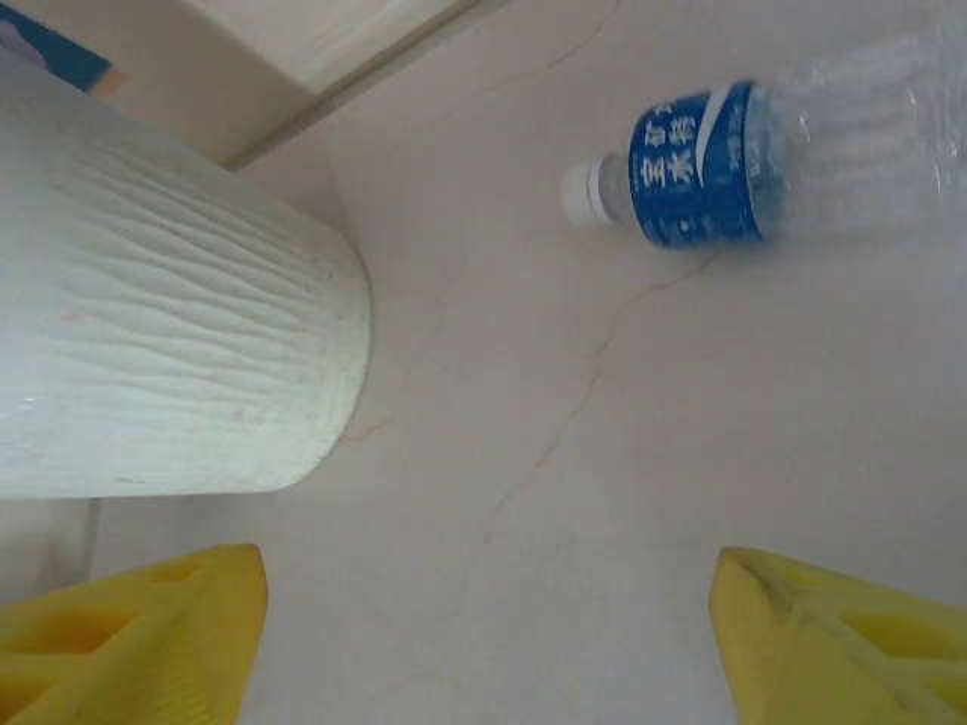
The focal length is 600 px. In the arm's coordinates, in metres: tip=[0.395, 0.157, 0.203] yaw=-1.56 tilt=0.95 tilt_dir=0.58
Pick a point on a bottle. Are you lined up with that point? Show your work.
Bottle: pixel (848, 144)
Spot straight below the gripper: (771, 553)
Error right in the picture ≈ 0.053 m
Error up in the picture ≈ 0.167 m
Picture right, in the arm's axes = (cos(yaw), sin(yaw)) = (cos(-1.56), sin(-1.56)) = (0.011, -1.000)
Picture up, in the arm's axes = (-sin(yaw), cos(yaw)) = (1.000, 0.011)
Move = error right × picture right + error up × picture up = 0.053 × (0.011, -1.000) + 0.167 × (1.000, 0.011) = (0.168, -0.051) m
Goal = tip + move = (0.395, 0.157) + (0.168, -0.051) = (0.563, 0.106) m
Length of the move = √(0.168² + (-0.051)²) = 0.176 m
Lined up (within 0.02 m)? 0.176 ≥ 0.02, so no
